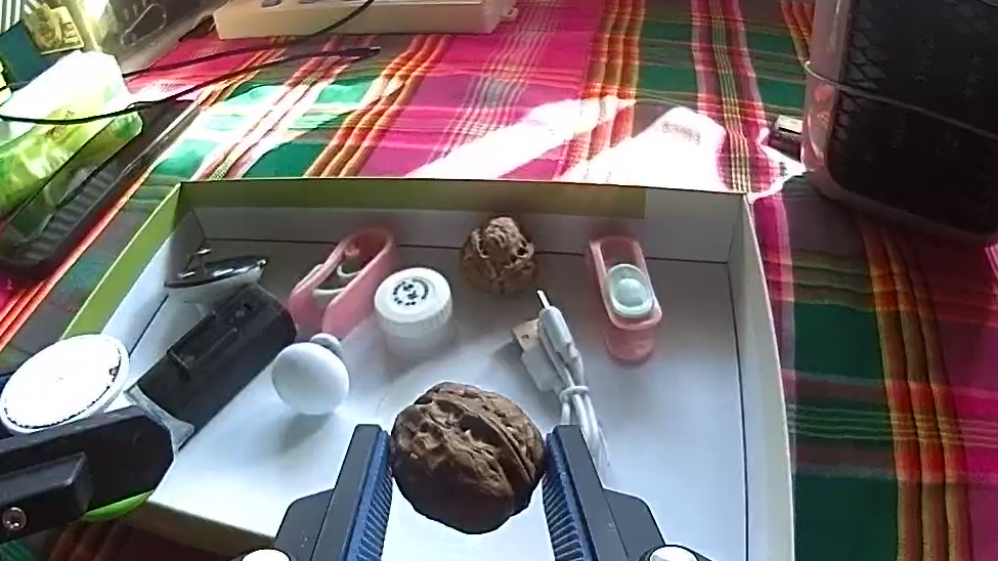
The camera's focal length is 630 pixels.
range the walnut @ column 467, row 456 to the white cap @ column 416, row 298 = 5 inches
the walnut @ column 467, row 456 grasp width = 1 inch
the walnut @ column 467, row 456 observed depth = 4 inches
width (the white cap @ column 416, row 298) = 1 inch
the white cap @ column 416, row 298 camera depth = 9 inches
